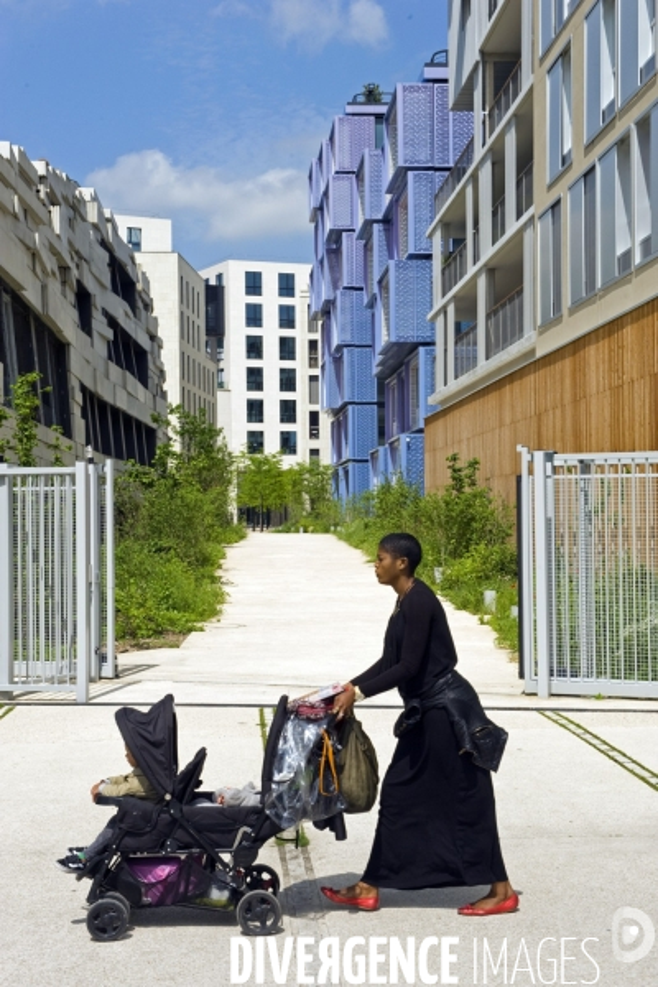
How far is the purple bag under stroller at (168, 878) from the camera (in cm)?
551.6
